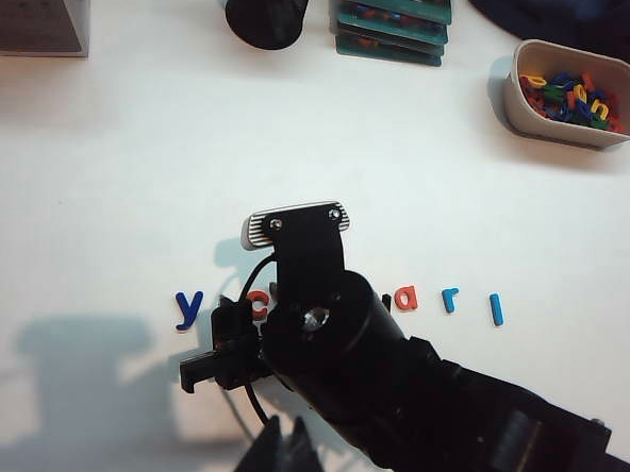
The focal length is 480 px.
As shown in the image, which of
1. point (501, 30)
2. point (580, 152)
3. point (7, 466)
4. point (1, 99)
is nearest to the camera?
point (7, 466)

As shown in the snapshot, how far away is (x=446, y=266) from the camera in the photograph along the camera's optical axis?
1.605 ft

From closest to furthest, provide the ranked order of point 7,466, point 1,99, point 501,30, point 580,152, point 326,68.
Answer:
point 7,466, point 1,99, point 326,68, point 580,152, point 501,30

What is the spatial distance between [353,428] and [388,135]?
36.5cm

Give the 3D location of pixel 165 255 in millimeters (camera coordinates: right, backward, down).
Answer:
(-131, -430, 17)

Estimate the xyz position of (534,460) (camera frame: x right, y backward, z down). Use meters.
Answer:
(0.096, -0.207, 0.098)

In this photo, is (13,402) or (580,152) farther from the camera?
(580,152)

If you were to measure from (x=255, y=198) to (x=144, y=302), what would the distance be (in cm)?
13.8

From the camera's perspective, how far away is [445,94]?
1.854 feet

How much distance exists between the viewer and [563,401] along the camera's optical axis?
46.6 cm

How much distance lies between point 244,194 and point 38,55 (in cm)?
22.9

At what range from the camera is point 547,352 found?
1.578ft

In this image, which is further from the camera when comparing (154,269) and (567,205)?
(567,205)

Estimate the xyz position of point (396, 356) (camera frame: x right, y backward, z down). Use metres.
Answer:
(0.039, -0.231, 0.058)

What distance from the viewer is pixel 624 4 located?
54.4 cm

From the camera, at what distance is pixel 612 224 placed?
1.825 ft

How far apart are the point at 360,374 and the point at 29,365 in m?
0.290

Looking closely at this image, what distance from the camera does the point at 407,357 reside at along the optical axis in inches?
9.39

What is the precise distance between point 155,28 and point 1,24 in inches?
5.44

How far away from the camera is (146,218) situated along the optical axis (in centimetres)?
43.8

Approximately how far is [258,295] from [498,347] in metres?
0.242

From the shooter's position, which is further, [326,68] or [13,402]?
[326,68]

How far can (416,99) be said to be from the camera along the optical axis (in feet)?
1.814
